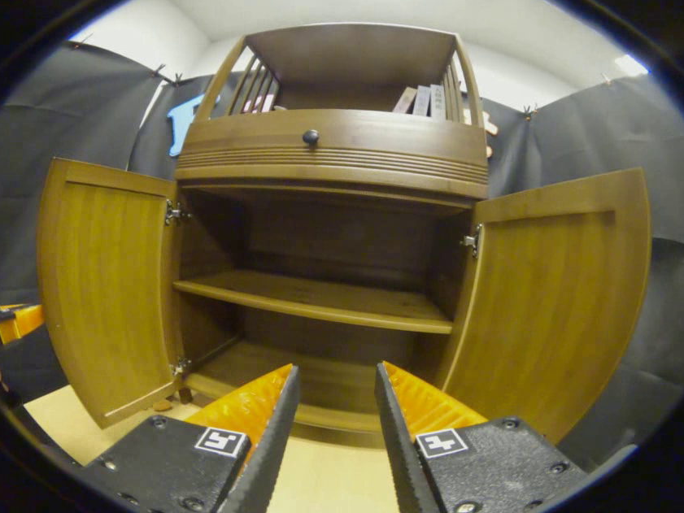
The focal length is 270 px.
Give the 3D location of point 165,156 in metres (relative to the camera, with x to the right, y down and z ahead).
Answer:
(-0.659, -0.436, 0.752)

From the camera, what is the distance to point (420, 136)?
1.173 ft

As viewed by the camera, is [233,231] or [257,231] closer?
[233,231]

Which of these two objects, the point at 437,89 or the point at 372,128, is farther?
the point at 437,89

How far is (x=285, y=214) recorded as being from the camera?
0.715 metres

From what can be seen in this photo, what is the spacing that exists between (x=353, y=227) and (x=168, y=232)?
458 millimetres

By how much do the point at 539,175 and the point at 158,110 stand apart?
172.0 centimetres

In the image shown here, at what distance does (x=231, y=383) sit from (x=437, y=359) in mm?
463

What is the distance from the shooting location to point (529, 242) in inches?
9.22

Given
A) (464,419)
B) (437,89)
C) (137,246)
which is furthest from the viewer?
(437,89)

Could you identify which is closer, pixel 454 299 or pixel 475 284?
pixel 475 284

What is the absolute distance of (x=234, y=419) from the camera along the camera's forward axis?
0.079 meters

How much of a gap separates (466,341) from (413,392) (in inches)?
11.52

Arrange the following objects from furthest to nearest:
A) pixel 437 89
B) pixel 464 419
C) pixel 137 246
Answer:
pixel 437 89 > pixel 137 246 > pixel 464 419

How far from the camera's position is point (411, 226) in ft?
2.240

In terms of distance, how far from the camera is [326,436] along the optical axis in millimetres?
492

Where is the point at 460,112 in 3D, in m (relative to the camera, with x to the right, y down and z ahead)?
(0.279, -0.385, 0.481)

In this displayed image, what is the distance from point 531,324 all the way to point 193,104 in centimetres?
119.2

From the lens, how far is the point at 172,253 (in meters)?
0.418

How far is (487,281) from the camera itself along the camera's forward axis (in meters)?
0.318

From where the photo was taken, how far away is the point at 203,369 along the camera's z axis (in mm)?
532

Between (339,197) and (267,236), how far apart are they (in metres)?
0.342

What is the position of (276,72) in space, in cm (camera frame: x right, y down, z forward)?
(-22.0, -72.1, 66.6)
